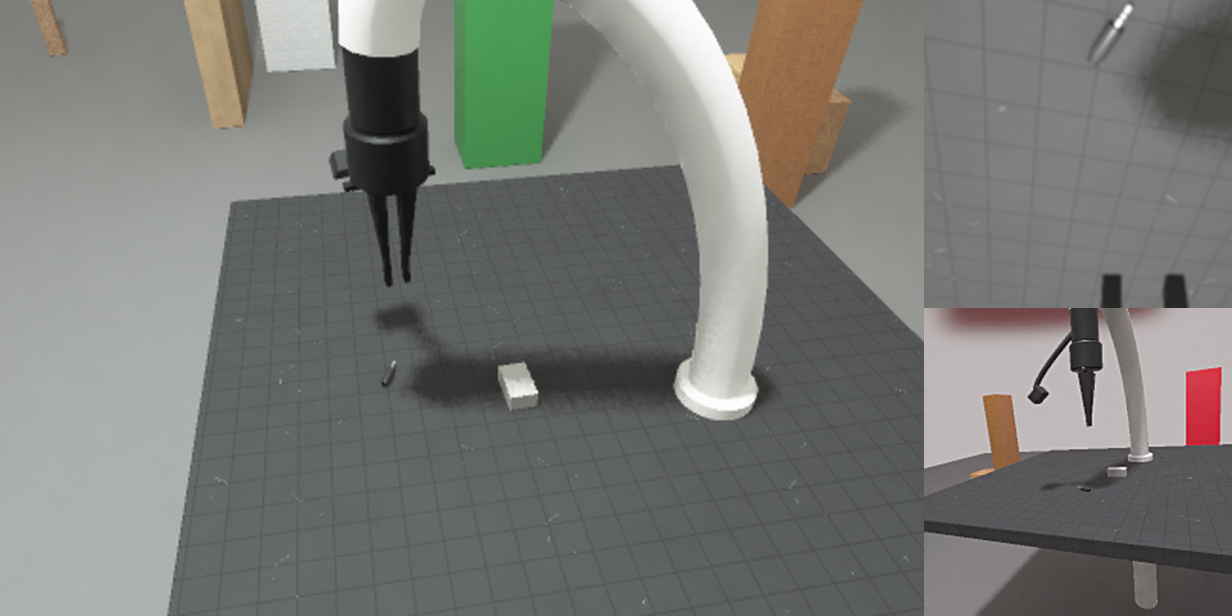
Depth reading at the plug at pixel x=1108, y=39 in cm? No need to be exact.
=> 22 cm.
Depth reading at point x=1181, y=238 in cm? No need to be exact.
=> 33 cm.
Depth reading at point x=1127, y=53 in cm? No need to be exact.
=> 24 cm.
Depth reading at point x=966, y=79 in cm? No need to be exact.
=> 26 cm.
Depth reading at point x=939, y=119 in cm? No need to be exact.
=> 28 cm.
Depth reading at point x=956, y=123 in cm? No need to be exact.
=> 28 cm.
How long would a straight line from the plug at pixel x=1108, y=39 to point x=1181, y=238 be in cm? No need to be exact.
=> 19 cm.
If I drew a straight line from point x=956, y=123 to point x=966, y=79, how long would it be in cm? No need to be exact.
=> 4 cm.
